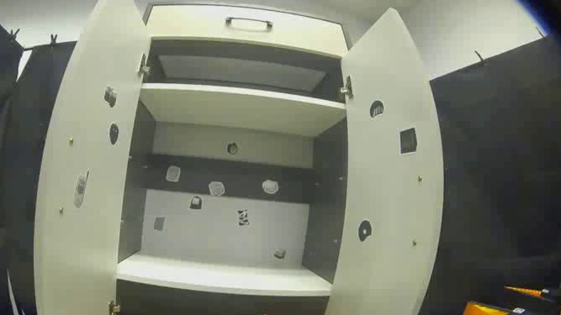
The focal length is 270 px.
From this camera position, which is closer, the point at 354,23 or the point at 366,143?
the point at 366,143

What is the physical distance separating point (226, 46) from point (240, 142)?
32.8 centimetres

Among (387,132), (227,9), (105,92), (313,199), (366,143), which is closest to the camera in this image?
(105,92)

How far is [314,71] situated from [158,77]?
43.2cm

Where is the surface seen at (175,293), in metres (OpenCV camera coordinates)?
(-0.241, 0.385, 0.549)

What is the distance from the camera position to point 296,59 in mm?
671

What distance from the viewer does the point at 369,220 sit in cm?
45.7

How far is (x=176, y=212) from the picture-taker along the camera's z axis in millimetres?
709

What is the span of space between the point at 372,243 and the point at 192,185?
1.728 feet

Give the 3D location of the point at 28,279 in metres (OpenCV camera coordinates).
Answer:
(-0.970, 0.546, 0.604)

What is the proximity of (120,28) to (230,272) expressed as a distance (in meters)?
0.64

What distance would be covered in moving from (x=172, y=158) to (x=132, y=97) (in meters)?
0.32

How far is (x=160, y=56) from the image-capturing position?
64.6 cm

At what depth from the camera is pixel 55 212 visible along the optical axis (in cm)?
21.2

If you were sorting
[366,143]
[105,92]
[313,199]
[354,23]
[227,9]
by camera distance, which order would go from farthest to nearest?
[354,23]
[313,199]
[227,9]
[366,143]
[105,92]

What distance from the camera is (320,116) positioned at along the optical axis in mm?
672

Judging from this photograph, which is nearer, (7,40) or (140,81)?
(140,81)

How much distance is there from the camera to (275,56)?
0.66 m

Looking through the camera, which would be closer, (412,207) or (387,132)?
(412,207)

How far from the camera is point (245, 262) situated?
0.72m

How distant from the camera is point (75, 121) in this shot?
0.26 meters

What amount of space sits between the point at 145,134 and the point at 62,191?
0.44 m

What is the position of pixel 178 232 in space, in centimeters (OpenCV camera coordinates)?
(-28.4, 24.3, 69.8)
